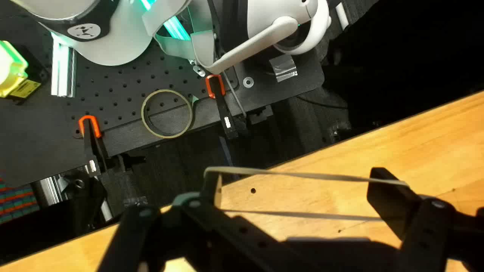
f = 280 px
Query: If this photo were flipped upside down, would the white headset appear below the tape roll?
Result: Yes
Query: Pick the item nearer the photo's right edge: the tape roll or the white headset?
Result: The white headset
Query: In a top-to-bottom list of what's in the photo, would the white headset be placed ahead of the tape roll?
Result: Yes
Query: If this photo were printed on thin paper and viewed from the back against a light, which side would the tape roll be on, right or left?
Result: Right
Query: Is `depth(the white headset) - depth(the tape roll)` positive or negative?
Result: Negative
